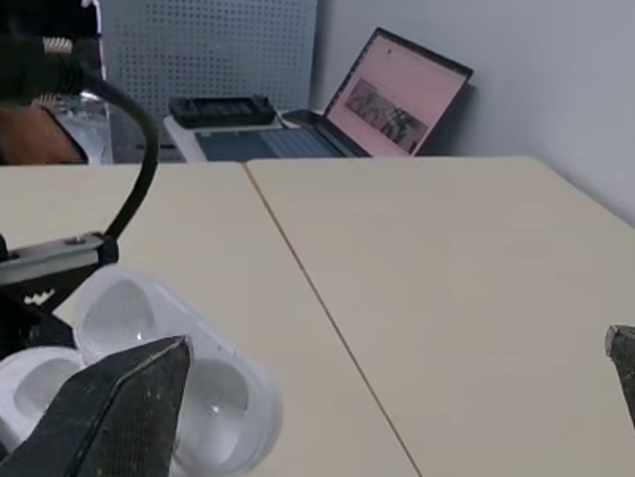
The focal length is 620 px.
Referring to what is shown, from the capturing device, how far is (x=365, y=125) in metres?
1.069

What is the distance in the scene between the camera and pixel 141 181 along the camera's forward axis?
245 mm

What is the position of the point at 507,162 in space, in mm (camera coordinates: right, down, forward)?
(256, -102, 811)

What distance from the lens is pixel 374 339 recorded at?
17.40 inches

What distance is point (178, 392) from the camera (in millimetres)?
97

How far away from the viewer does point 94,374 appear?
3.11 inches

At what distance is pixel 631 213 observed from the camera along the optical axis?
70.0 centimetres

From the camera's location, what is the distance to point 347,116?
3.689 ft

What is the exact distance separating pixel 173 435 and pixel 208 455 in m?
0.014

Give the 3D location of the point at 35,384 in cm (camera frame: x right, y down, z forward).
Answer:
(-5.2, 2.7, 11.0)

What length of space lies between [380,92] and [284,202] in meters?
0.514

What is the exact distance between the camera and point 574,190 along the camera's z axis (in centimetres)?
76.1

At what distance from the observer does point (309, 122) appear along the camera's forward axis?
1208mm

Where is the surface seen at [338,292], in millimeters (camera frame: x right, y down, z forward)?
(17, 44, 493)

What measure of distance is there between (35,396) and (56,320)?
2.46 inches

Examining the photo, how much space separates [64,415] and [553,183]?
78.5 cm

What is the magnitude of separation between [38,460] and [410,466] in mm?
312
